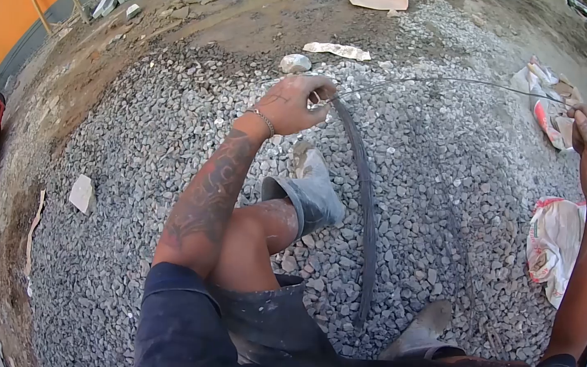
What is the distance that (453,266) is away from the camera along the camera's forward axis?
0.62 meters

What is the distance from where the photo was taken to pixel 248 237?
1.104 feet

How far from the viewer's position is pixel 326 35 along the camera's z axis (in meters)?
1.15

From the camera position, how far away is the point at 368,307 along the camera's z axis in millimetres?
581

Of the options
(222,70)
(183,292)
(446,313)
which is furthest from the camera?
(222,70)

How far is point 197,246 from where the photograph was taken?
266 millimetres

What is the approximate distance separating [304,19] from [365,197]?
1.11m

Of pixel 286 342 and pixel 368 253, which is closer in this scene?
pixel 286 342

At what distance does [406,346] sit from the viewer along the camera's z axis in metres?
0.46

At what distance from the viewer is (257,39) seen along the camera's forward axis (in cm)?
120.6

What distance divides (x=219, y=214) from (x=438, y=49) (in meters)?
1.36

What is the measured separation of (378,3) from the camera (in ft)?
3.96

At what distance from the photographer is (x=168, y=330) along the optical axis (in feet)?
0.60

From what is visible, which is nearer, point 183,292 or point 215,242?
point 183,292

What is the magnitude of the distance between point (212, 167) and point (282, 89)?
13.7cm

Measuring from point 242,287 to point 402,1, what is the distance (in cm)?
163.1

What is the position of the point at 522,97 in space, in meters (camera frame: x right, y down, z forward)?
(1.131, -0.416, 0.807)

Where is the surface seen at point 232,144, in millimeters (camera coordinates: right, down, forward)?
(-74, -47, 299)

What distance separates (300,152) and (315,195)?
0.18 meters

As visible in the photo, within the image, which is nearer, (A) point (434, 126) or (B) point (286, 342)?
(B) point (286, 342)

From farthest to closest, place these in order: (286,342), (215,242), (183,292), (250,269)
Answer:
(286,342), (250,269), (215,242), (183,292)

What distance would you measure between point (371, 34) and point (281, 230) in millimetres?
1189

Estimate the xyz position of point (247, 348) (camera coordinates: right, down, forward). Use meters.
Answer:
(-0.071, 0.249, 0.319)
